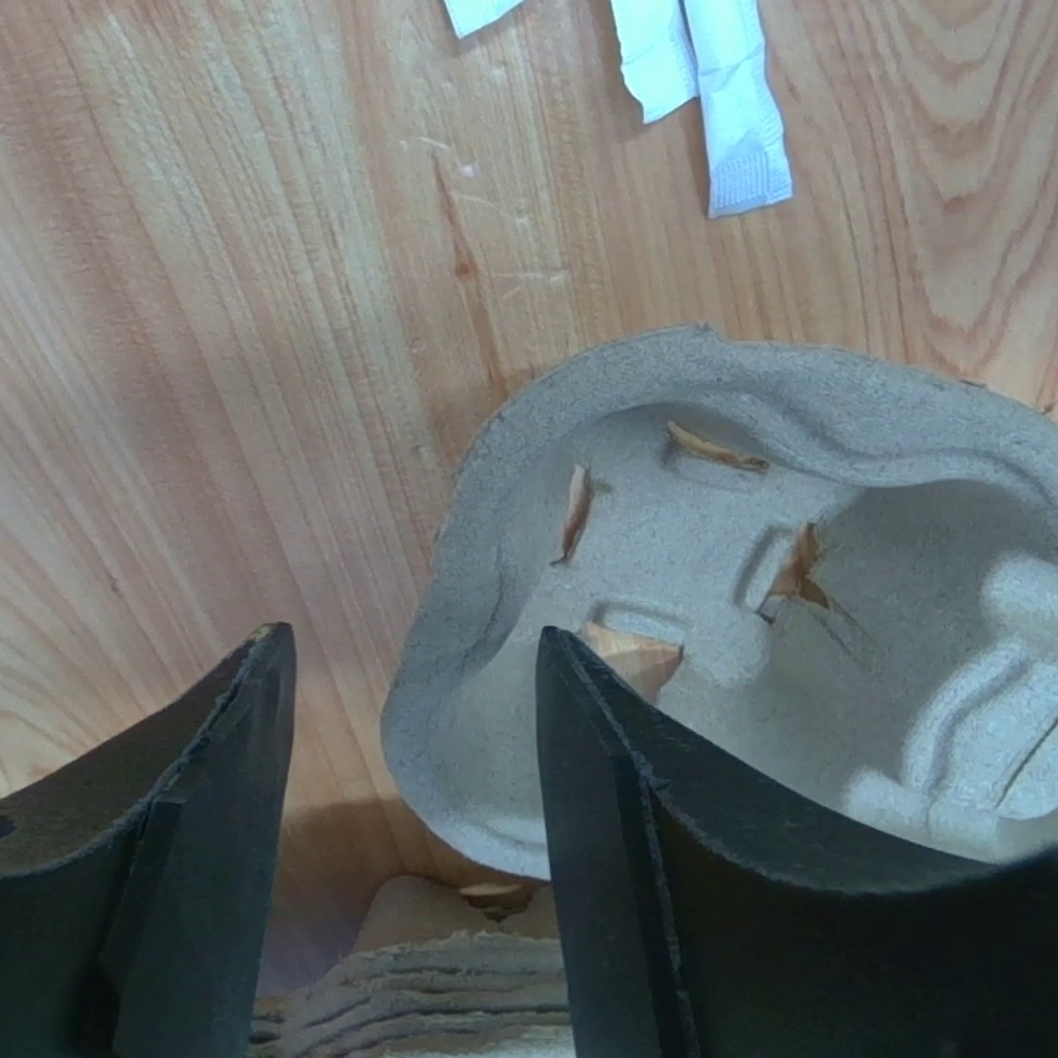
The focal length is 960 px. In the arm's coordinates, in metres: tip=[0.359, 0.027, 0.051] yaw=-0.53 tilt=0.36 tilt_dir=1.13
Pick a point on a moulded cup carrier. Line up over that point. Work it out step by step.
Moulded cup carrier: pixel (841, 573)
Where the gripper would land: (420, 659)
Offset right in the image ≈ 0.077 m
Offset up in the image ≈ -0.003 m
Image right, in the arm's axes = (cos(yaw), sin(yaw)) = (cos(-0.53), sin(-0.53)) = (0.863, -0.506)
Image up, in the arm's axes = (-sin(yaw), cos(yaw)) = (0.506, 0.863)
Move = offset right * image right + offset up * image up = 0.077 * (0.863, -0.506) + (-0.003) * (0.506, 0.863) = (0.065, -0.042) m
New position = tip + move = (0.359, 0.027) + (0.065, -0.042) = (0.424, -0.015) m
Length of the move = sqrt(0.065^2 + (-0.042)^2) = 0.077 m
Lined up before the move (within 0.02 m)? 0.077 >= 0.02, so no
